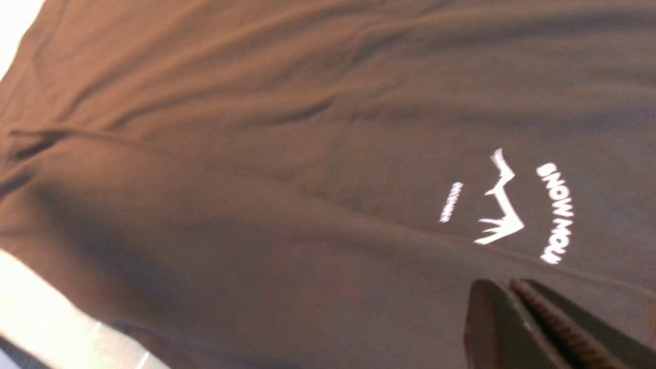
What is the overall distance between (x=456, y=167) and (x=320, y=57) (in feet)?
0.473

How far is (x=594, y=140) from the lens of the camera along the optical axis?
305mm

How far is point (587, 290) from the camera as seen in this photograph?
281 millimetres

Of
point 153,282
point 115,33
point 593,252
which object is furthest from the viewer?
point 115,33

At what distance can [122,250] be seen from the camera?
1.249 ft

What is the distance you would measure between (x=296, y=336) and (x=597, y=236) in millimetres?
205

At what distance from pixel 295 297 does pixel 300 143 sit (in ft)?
0.385

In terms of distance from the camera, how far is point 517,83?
1.083 feet

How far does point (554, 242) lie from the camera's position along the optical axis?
0.965ft

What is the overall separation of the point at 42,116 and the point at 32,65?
0.067 m

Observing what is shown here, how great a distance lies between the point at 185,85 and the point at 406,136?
0.665 feet

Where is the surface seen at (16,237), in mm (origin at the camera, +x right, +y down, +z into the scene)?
(-287, 40, 417)

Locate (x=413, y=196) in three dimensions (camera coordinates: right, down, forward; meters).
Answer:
(0.054, 0.002, 0.326)

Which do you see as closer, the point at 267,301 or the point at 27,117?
the point at 267,301

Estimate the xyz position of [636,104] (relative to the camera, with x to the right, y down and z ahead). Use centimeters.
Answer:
(19.5, -5.8, 30.4)

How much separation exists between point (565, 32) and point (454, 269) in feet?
0.611

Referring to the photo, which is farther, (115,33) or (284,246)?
(115,33)

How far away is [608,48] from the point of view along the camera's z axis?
1.045 feet

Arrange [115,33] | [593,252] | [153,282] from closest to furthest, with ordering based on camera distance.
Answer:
[593,252] → [153,282] → [115,33]

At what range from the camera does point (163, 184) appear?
0.385 m

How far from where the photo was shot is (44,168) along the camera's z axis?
0.427 metres

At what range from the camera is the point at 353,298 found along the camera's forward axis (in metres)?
0.316

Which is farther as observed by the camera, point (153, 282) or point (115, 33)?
point (115, 33)
